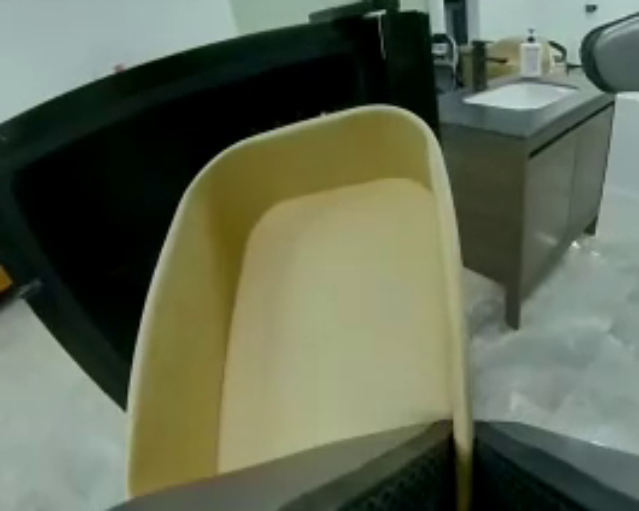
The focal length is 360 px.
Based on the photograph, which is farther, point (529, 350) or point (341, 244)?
point (529, 350)

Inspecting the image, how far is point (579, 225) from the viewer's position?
1.254 m

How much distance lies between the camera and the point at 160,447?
15.1cm

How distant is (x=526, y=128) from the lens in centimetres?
80.8

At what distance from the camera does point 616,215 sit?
4.900 ft

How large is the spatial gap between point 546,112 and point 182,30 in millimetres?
3090

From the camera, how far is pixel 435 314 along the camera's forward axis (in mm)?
133

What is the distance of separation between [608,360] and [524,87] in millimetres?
1075

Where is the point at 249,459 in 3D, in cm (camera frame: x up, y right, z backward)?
(-8.7, -3.4, -15.4)

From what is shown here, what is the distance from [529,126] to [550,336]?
776 millimetres

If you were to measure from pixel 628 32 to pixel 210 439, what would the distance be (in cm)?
23.1

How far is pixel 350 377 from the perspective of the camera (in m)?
0.145

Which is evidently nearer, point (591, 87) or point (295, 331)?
point (295, 331)

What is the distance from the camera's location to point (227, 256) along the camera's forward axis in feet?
0.604

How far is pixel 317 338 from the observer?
156 mm

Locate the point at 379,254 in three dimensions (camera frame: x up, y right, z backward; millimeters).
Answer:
(0, 25, -153)

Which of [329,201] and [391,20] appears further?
[391,20]

